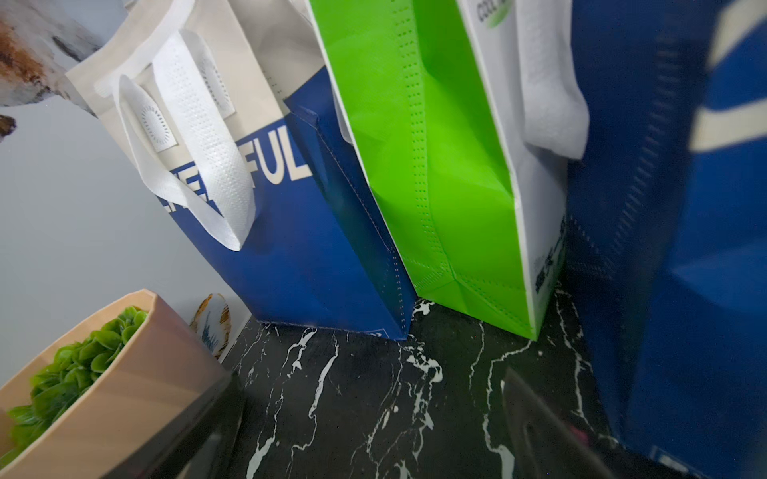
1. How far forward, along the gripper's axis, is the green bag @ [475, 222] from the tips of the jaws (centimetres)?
6.5 cm.
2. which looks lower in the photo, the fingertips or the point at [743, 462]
The point at [743, 462].
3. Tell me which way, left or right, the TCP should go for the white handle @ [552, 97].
Right.
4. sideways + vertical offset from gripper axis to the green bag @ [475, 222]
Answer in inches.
Right 2.1 in / up 1.2 in.
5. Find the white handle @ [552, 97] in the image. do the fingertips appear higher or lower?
Lower.
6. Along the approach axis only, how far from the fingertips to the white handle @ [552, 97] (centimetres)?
5.9 cm.
